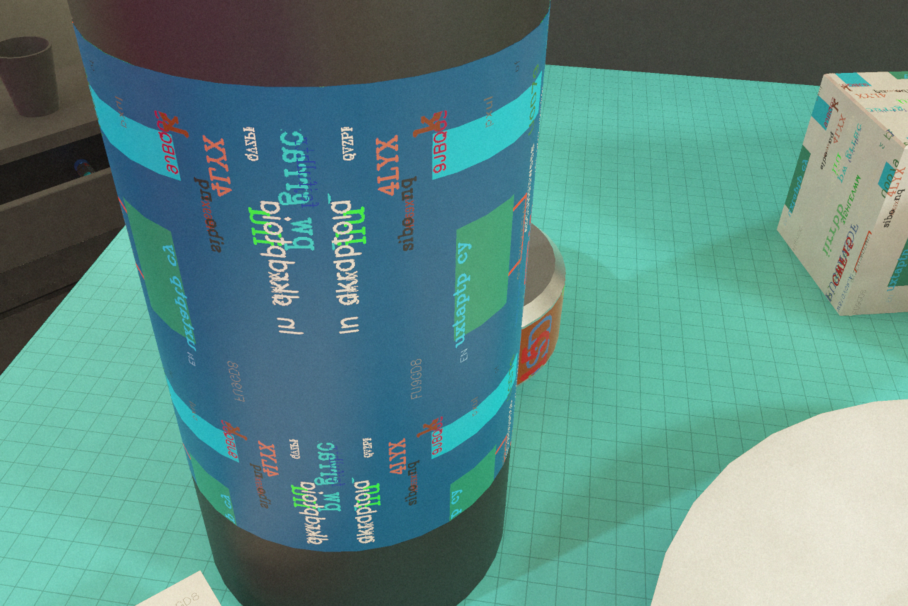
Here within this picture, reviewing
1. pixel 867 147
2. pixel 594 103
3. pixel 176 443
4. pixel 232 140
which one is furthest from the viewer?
pixel 594 103

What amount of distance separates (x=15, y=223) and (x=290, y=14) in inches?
35.83

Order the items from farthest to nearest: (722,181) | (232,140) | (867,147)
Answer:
(722,181)
(867,147)
(232,140)

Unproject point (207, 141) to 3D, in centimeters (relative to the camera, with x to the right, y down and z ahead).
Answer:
(-3.9, -2.6, 13.5)

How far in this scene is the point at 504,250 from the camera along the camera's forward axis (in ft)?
0.56

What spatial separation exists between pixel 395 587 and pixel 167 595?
2.22 inches

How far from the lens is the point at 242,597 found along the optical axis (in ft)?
0.75

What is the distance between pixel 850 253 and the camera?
1.063 ft

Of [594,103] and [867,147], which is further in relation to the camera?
[594,103]

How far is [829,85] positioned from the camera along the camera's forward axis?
1.090 feet

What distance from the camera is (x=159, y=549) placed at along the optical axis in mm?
245

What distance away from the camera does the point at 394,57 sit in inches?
5.05

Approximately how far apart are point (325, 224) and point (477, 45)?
0.04 m

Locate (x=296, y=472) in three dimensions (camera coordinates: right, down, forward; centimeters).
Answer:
(-3.4, 3.6, 18.2)

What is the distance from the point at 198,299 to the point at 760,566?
162mm

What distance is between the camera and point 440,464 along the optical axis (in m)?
0.19

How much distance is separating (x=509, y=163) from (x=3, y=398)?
0.721ft

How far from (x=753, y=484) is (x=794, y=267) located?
149 mm

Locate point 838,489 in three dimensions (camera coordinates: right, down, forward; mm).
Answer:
(111, 54, 247)

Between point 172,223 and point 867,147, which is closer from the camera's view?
point 172,223

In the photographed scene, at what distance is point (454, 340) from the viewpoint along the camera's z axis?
17.0cm

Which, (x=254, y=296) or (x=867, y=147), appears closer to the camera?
(x=254, y=296)

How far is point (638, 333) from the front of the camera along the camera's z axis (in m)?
0.32
